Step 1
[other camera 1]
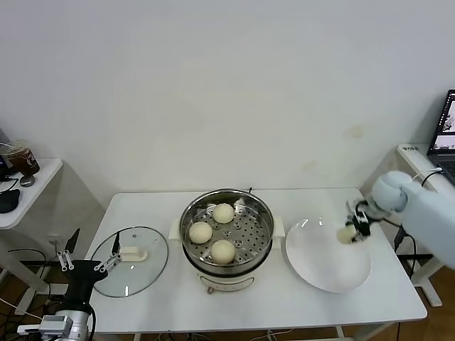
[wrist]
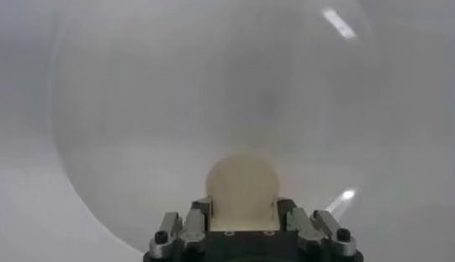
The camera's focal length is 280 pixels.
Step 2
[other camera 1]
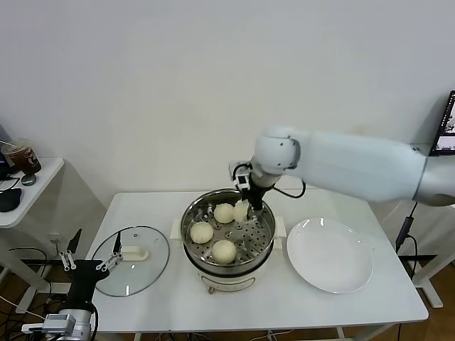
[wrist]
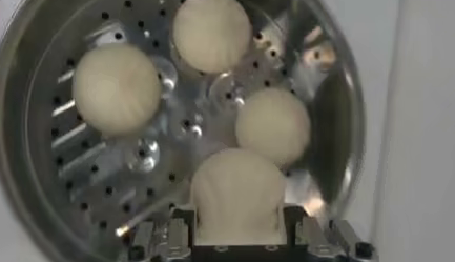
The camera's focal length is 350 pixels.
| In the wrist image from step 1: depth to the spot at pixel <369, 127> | 0.30 m |
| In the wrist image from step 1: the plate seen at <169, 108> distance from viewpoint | 0.27 m |
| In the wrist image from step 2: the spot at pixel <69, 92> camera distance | 0.31 m |
